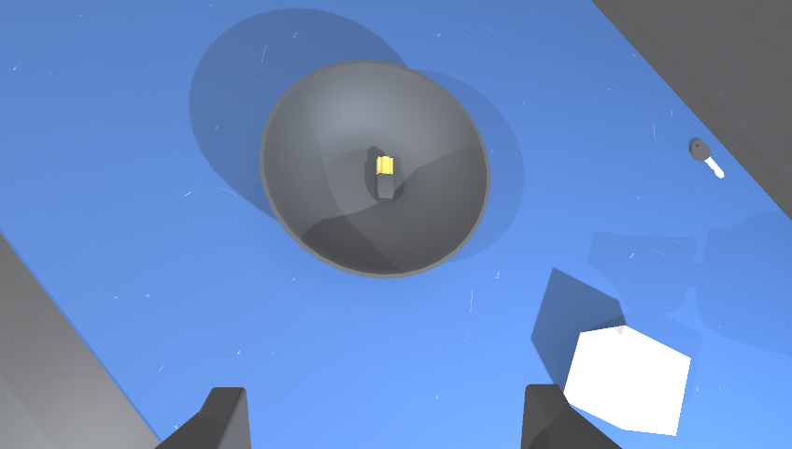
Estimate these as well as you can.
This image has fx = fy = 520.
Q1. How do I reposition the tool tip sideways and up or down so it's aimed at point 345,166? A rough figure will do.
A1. left by 3 centimeters; up by 1 centimeter

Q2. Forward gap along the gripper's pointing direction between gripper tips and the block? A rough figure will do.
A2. 21 centimeters

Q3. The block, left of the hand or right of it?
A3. right

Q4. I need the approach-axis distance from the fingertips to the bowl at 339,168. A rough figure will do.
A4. 30 centimeters

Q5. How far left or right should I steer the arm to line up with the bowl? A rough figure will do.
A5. left by 4 centimeters

